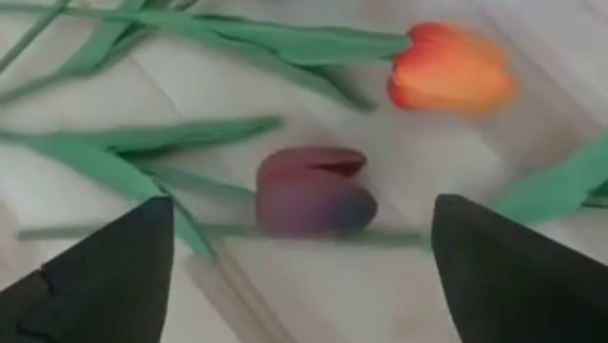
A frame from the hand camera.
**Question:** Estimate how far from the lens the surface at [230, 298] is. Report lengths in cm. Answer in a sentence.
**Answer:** Seen from the camera, the surface at [230, 298] lies at a depth of 25.8 centimeters.

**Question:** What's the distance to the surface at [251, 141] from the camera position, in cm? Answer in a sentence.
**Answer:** The camera sees the surface at [251, 141] at a depth of 25.1 centimeters.

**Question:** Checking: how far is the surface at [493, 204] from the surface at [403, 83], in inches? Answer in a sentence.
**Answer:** The surface at [493, 204] and the surface at [403, 83] sit about 2.5 inches from each other.

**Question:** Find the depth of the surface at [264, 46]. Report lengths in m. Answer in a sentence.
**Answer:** The distance from the camera to the surface at [264, 46] is 0.239 meters.

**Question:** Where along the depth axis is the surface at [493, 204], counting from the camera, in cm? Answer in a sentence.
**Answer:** In this image, the depth of the surface at [493, 204] is roughly 23.9 centimeters.

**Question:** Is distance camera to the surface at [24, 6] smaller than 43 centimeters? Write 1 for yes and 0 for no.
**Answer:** 1

